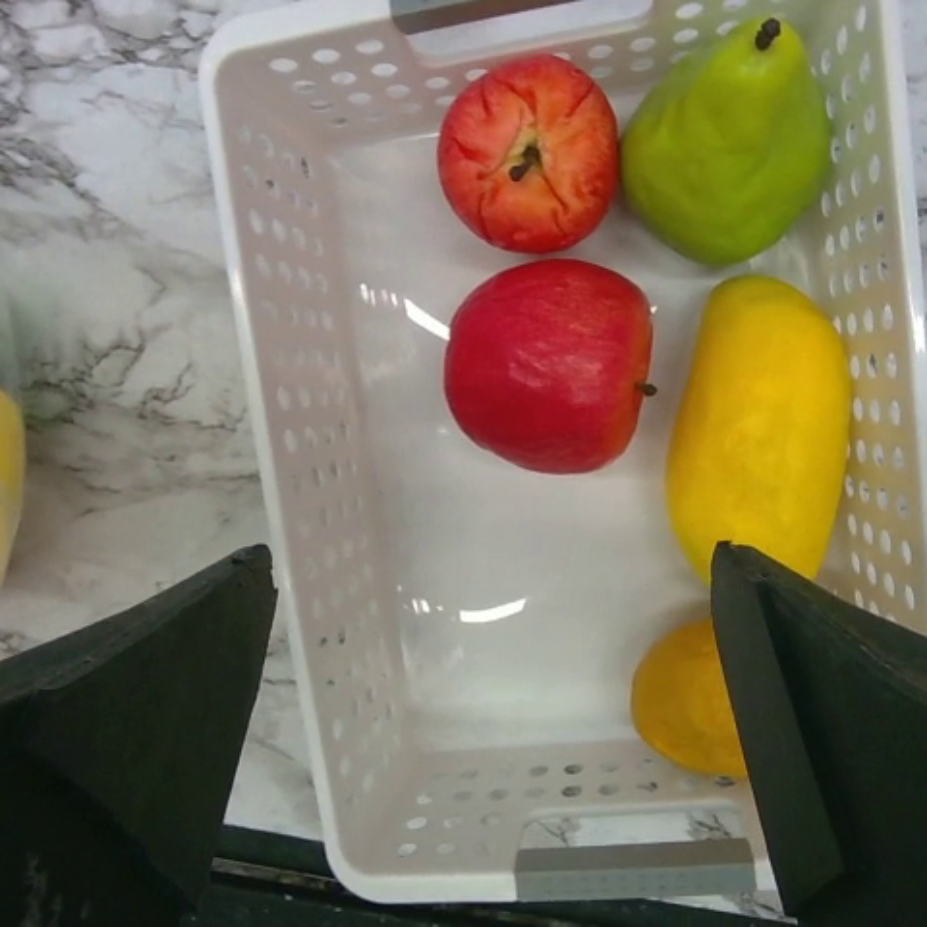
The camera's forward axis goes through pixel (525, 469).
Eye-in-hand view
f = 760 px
Input: Please determine the vector pointing from the gripper's fingertips to the red apple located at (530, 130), with components in centimeters along the camera axes (x forward, y left, z up).
Output: (9.6, -0.7, 13.0)
